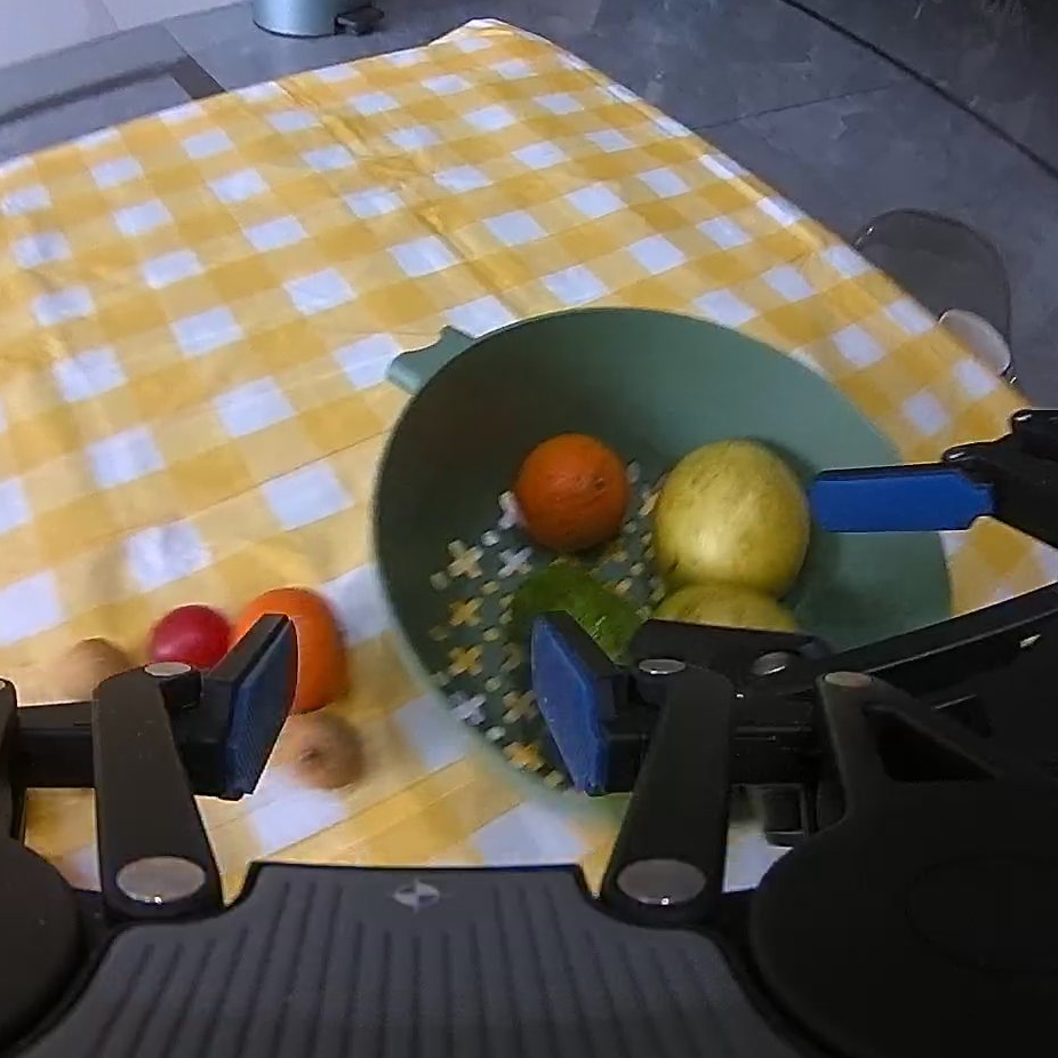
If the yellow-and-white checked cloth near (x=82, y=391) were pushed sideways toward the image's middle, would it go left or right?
right

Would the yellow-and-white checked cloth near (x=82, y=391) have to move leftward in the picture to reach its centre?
no

